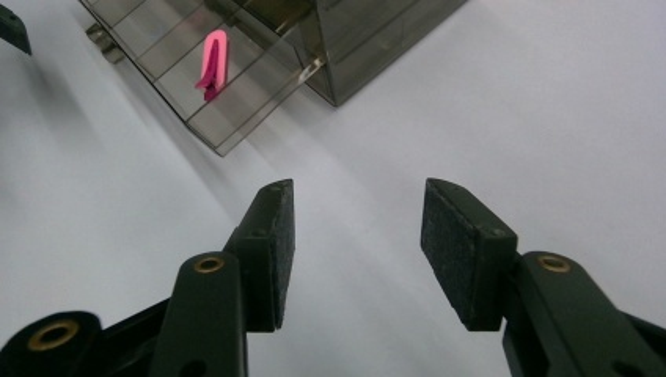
Input: How far back from the lens is the spot at 515,204 in centimeters? Spell it out.
Output: seventeen centimetres
Input: Determine whether the spot at 179,124 is positioned farther from the camera than the spot at 421,132. (yes/no)
Output: yes
Input: How far is the spot at 347,275 from where the picture was taken in centimeters? Spell it out.
Output: seventeen centimetres
